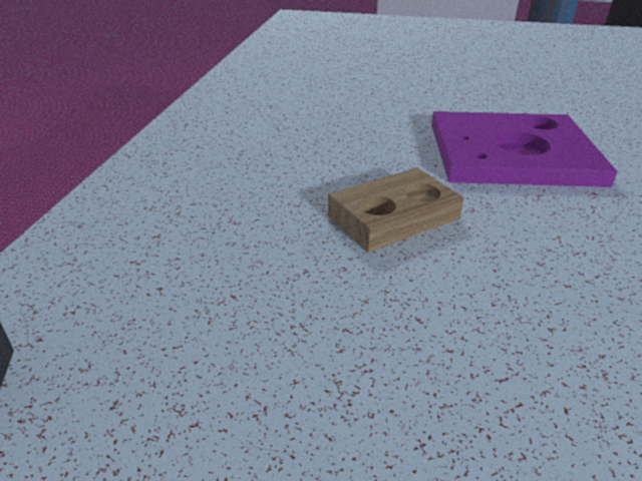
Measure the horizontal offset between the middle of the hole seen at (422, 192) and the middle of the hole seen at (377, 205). around 1.2 inches
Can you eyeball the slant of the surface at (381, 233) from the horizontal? around 90 degrees
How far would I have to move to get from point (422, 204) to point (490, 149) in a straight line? around 3.7 inches
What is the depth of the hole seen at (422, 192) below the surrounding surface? around 0.2 inches
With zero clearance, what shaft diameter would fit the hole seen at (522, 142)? around 1.5 inches
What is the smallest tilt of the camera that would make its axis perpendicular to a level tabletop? around 54 degrees
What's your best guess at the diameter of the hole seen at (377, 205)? around 0.8 inches
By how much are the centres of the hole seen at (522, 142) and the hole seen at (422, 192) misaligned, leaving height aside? around 4.2 inches
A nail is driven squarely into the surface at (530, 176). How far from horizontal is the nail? around 0 degrees
